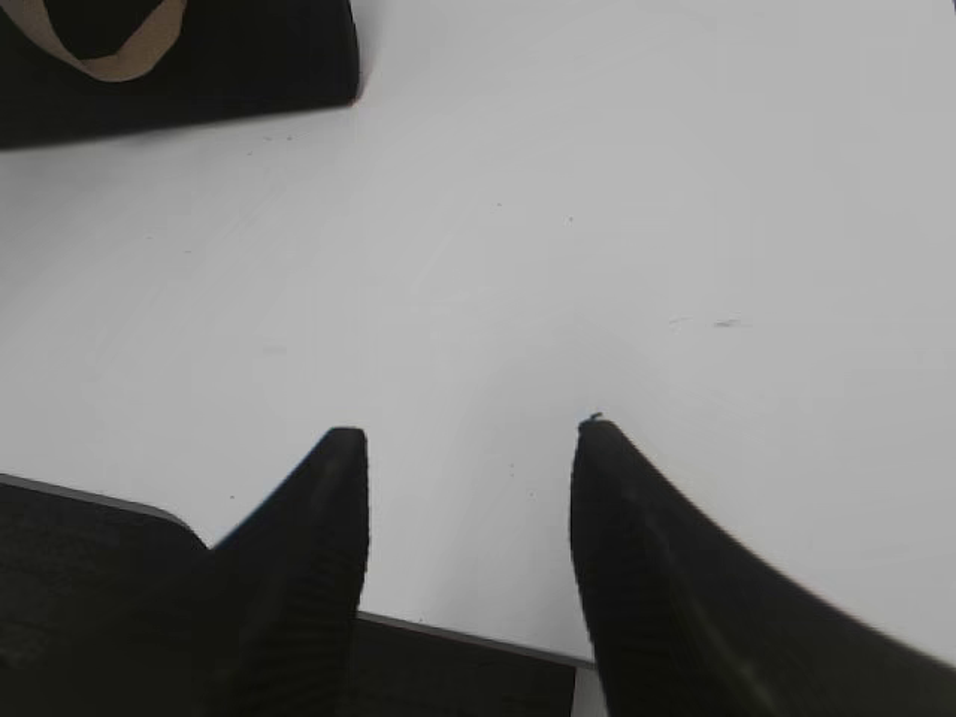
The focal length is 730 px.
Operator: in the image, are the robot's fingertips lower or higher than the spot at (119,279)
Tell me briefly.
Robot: In the image, the robot's fingertips appear lower than the spot at (119,279).
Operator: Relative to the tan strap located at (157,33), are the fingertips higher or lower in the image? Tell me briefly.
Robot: In the image, the fingertips appear lower than the tan strap located at (157,33).
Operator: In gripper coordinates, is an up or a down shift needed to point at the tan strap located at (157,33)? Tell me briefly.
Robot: The gripper should go up.
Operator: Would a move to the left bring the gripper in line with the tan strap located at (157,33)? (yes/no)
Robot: yes
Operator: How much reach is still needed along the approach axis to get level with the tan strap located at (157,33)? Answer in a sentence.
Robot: Depth-wise, along the approach, the tan strap located at (157,33) lies in front of the fingers by 346 mm.
